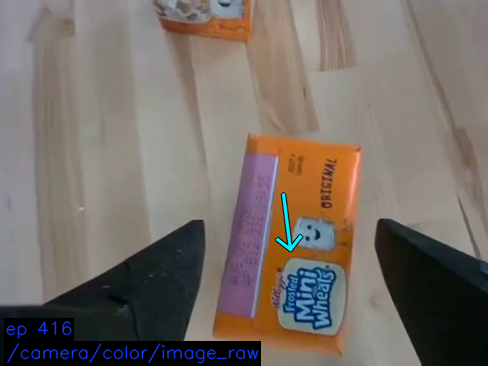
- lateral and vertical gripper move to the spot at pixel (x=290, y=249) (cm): left by 0.3, then down by 0.4
